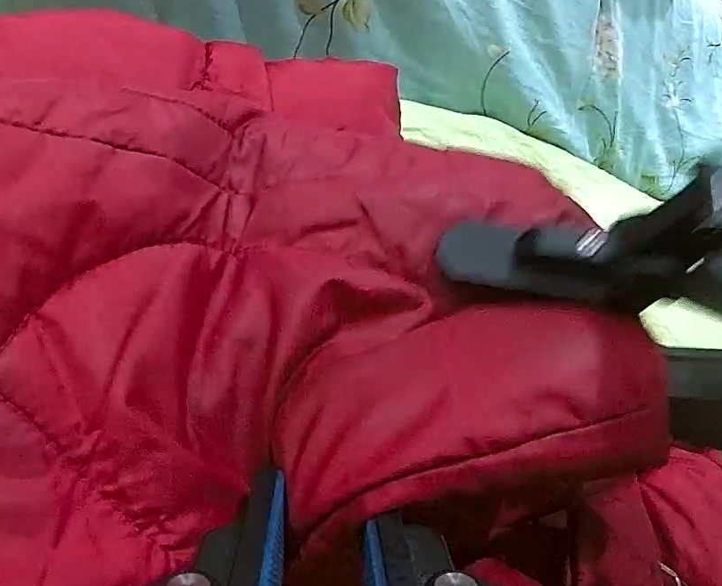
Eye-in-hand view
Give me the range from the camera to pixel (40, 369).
Approximately 10.1 cm.

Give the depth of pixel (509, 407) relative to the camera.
Depth: 9.8 cm.

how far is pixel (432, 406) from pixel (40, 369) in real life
That's roughly 8.1 cm.

